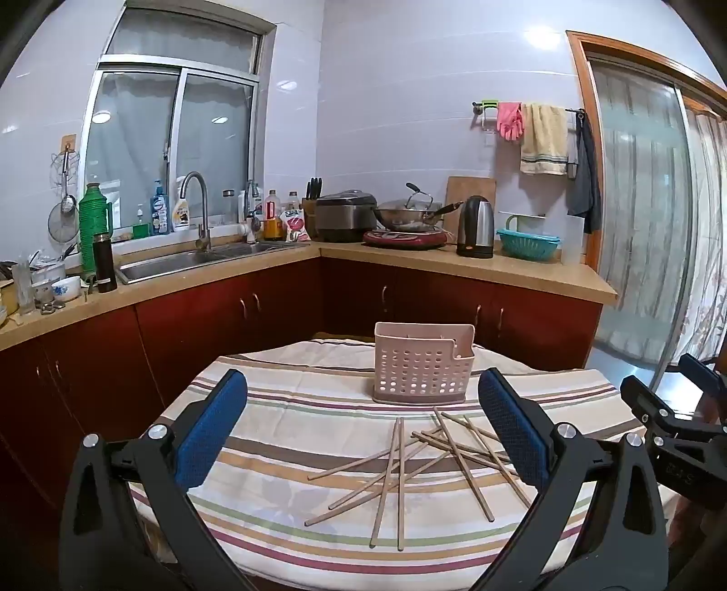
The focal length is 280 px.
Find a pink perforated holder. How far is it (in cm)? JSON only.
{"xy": [420, 364], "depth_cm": 47.3}
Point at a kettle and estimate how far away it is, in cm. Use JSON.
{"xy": [475, 227], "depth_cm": 94.1}
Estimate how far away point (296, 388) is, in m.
0.543
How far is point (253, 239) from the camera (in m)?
1.376
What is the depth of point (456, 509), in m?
0.276
